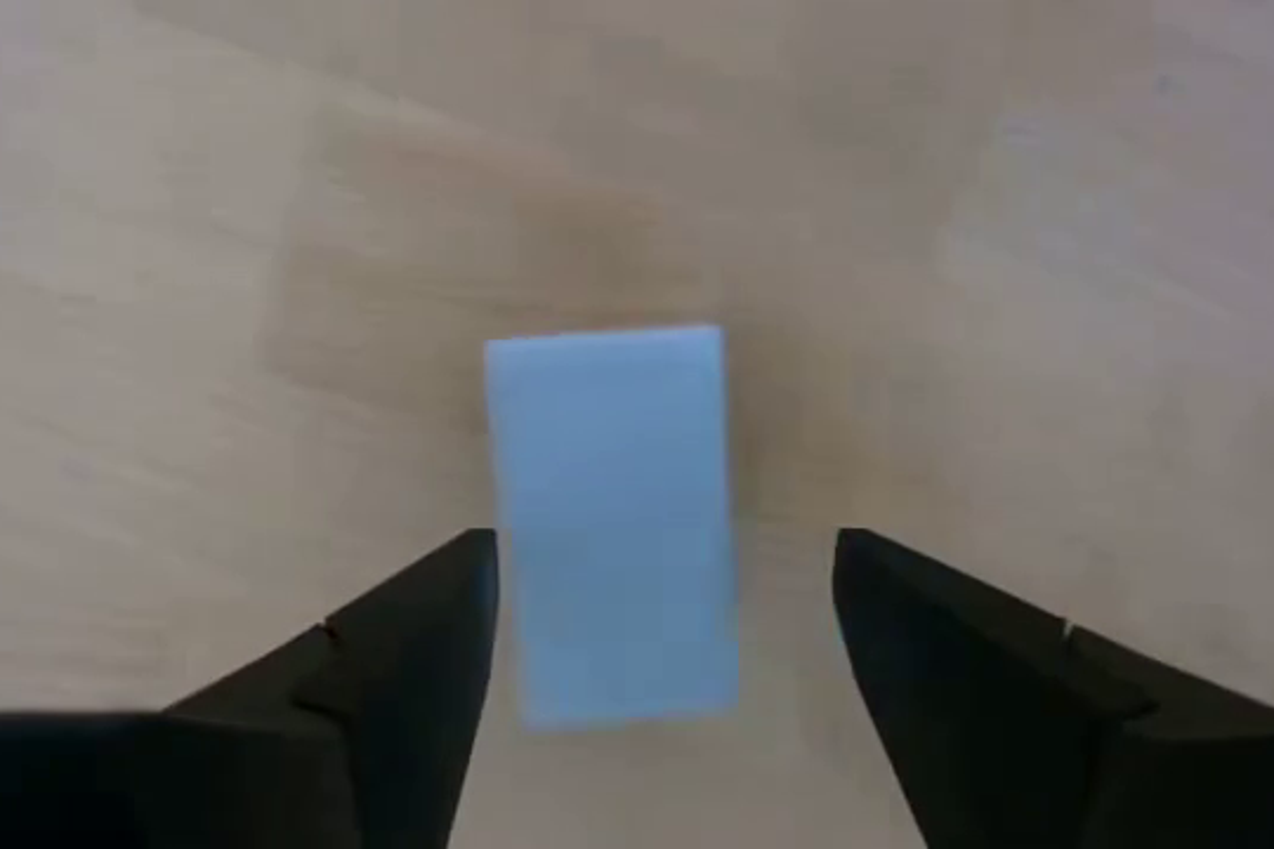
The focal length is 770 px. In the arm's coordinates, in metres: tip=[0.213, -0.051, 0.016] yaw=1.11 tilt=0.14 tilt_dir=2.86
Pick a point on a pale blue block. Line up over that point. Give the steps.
Pale blue block: pixel (605, 399)
Where the gripper would land: (661, 540)
Offset right in the image ≈ -0.009 m
Offset up in the image ≈ 0.021 m
Image right, in the arm's axes = (cos(yaw), sin(yaw)) = (cos(1.11), sin(1.11)) = (0.445, 0.896)
Image up, in the arm's axes = (-sin(yaw), cos(yaw)) = (-0.896, 0.445)
Move = offset right × image right + offset up × image up = -0.009 × (0.445, 0.896) + 0.021 × (-0.896, 0.445) = (-0.023, 0.001) m
New position = tip + move = (0.213, -0.051) + (-0.023, 0.001) = (0.190, -0.050) m
Length of the move = √((-0.023)² + 0.001²) = 0.023 m
Already lined up (within 0.02 m)? 0.023 ≥ 0.02, so no
